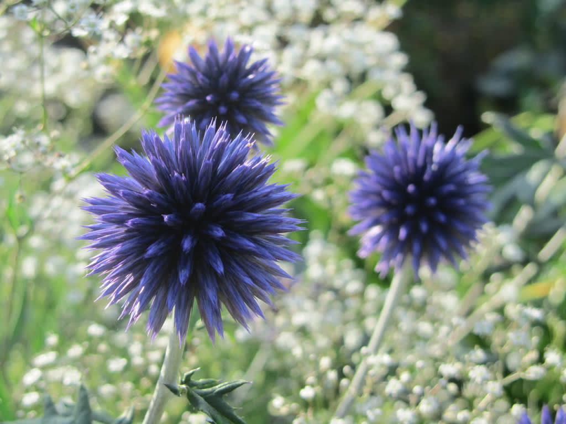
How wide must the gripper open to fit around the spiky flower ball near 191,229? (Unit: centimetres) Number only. 5
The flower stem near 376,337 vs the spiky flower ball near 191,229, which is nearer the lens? spiky flower ball
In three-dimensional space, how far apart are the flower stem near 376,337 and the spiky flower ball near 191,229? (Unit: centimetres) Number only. 7
